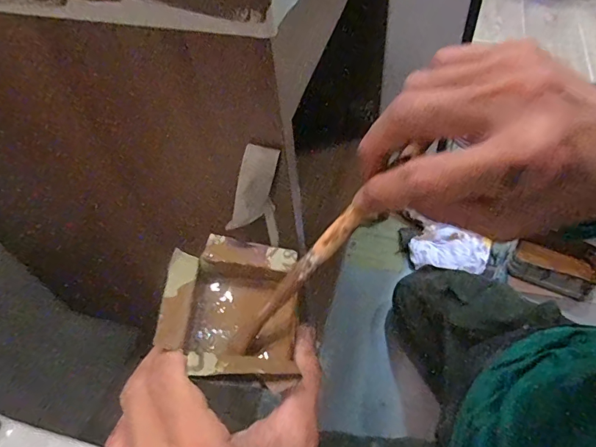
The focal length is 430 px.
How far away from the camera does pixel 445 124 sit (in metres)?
0.18

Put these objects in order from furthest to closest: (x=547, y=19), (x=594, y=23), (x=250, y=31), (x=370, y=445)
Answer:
(x=547, y=19) → (x=594, y=23) → (x=370, y=445) → (x=250, y=31)

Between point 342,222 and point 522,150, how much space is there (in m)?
0.10

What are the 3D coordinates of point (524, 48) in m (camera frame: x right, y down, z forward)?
(0.098, -0.075, 0.181)

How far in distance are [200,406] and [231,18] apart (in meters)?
0.20

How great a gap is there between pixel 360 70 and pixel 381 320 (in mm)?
500

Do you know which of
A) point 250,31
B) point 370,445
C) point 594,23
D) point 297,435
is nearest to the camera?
point 297,435

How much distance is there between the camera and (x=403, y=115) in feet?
0.62

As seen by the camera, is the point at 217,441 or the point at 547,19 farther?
the point at 547,19

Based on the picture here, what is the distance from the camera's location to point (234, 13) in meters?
0.24

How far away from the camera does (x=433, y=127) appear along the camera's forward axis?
18.6cm

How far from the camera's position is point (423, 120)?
18.6 centimetres

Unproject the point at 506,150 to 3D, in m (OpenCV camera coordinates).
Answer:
(0.081, -0.028, 0.163)

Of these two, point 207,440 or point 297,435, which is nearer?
point 207,440

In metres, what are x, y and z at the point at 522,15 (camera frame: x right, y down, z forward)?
(0.948, -0.880, 1.779)

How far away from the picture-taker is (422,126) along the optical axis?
0.619 ft

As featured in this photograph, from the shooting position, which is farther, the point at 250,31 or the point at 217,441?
the point at 250,31

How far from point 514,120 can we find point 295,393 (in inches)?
6.62

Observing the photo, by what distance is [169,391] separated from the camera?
205 millimetres

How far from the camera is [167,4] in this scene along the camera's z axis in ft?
0.80

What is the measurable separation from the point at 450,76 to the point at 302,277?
0.12 meters

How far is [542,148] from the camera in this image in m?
0.15

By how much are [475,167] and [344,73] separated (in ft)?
2.48
